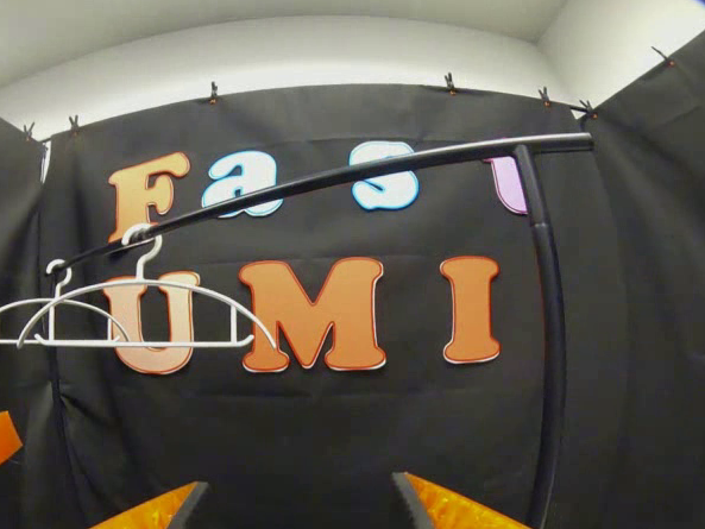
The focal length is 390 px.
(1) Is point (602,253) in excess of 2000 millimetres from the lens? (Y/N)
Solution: N
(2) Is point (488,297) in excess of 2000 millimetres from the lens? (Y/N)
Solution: N
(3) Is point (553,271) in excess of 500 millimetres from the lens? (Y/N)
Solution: N
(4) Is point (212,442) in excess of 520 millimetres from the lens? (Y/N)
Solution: Y
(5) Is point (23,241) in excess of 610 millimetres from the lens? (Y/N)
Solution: Y
